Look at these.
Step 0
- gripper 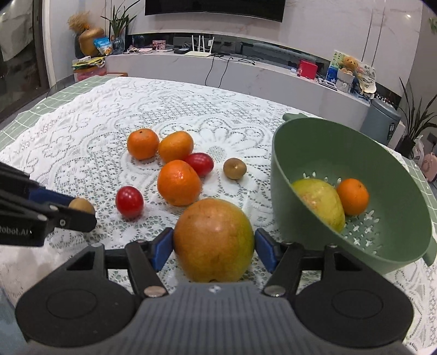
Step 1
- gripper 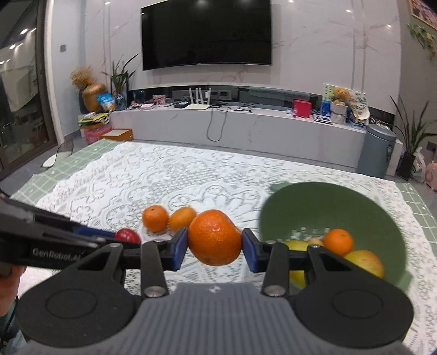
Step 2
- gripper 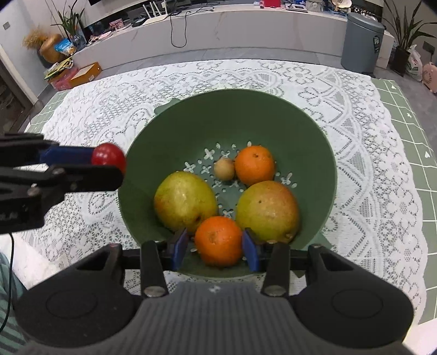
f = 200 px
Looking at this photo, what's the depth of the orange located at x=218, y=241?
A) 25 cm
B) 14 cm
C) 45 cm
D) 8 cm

B

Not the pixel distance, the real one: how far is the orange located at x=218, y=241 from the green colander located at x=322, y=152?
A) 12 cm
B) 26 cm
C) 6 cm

A

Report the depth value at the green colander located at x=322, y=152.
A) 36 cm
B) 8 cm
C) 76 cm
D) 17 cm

D

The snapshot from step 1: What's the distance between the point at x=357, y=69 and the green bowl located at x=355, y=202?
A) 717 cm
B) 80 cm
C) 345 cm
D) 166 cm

D

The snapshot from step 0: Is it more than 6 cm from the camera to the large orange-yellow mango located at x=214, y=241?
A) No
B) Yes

B

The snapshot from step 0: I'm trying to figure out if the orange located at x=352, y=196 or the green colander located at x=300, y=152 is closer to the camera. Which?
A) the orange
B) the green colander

A

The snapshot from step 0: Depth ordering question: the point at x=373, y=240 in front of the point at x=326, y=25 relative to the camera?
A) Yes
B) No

A

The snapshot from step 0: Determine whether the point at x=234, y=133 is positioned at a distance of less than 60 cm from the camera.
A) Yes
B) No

A

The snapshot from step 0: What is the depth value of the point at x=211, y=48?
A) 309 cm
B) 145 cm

B

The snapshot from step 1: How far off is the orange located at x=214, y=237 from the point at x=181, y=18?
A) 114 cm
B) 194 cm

B

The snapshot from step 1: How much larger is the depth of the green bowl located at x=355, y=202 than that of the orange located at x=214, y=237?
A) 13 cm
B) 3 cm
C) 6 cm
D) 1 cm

A

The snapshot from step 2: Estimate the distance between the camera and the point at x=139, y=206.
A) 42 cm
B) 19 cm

B

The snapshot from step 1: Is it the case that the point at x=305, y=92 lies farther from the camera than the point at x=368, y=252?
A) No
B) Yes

B

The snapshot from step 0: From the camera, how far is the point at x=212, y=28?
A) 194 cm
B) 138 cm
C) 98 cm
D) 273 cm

B

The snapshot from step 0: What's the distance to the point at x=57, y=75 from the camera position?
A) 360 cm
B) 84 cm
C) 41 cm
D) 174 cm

D

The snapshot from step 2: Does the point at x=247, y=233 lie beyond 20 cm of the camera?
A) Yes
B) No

B

